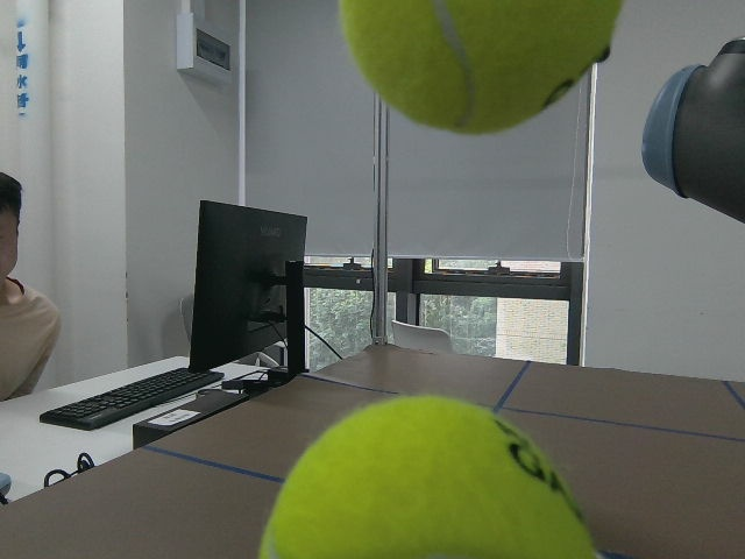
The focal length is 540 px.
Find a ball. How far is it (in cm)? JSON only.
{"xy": [417, 476], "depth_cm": 9.8}
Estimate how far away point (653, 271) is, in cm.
220.8
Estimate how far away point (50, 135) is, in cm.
222.5
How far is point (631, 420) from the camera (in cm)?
86.5
